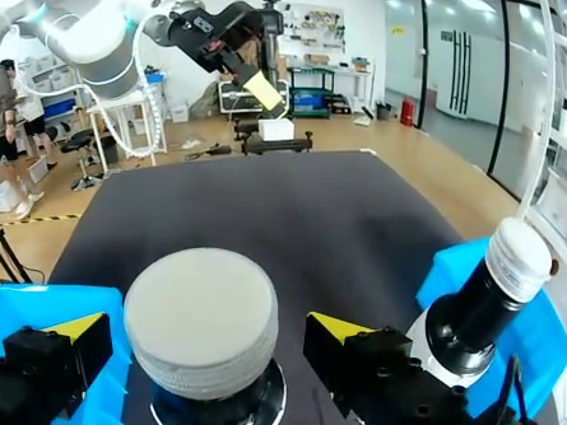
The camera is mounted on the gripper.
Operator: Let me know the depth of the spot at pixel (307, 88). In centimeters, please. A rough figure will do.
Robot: 388 cm
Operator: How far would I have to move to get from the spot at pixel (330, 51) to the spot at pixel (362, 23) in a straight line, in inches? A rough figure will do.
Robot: 35 in
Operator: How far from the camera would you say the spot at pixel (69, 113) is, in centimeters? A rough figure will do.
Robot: 281 cm
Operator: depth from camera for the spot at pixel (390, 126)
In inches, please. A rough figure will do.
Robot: 150 in
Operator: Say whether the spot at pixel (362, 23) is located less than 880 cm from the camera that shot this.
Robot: yes
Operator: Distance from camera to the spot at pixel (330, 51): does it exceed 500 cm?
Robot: no
